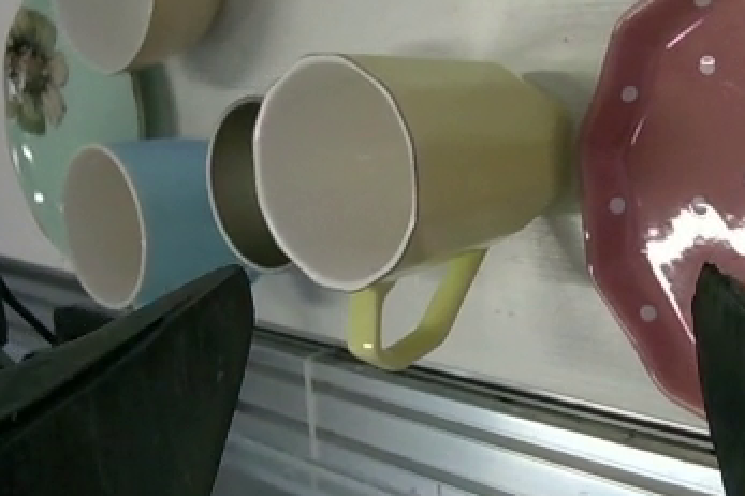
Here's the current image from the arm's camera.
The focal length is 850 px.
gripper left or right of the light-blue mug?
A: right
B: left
A: right

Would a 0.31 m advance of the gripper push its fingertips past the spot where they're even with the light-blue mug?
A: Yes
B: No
A: Yes

